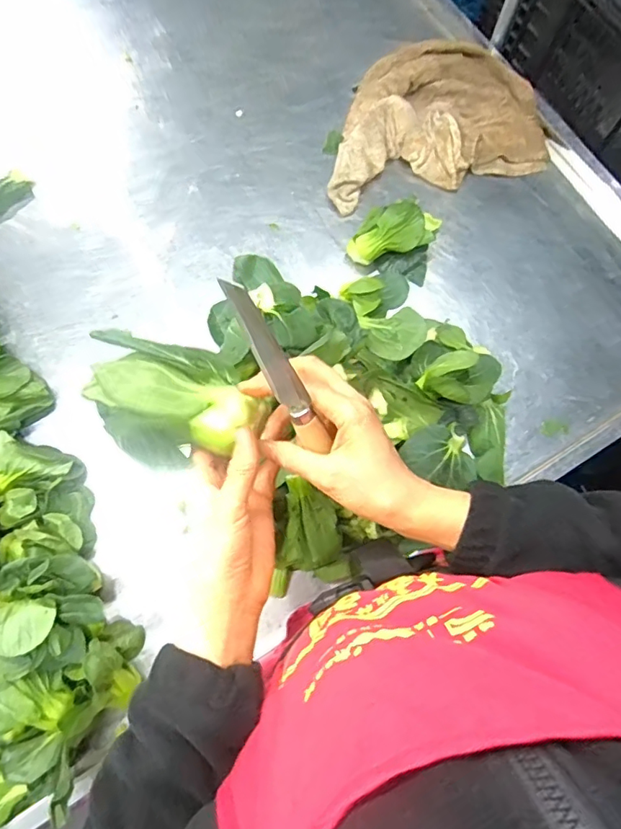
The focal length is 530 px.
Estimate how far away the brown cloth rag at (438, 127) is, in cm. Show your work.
Opposite edges: (327, 185), (546, 136)
Physical span ≈ 31.0 cm
Span in pixels = √((546 − 327)² + (185 − 136)²) = 224 px
Distance = focal length × physical span ÷ span in pixels = 530 × 31.0 ÷ 224 = 73.3 cm
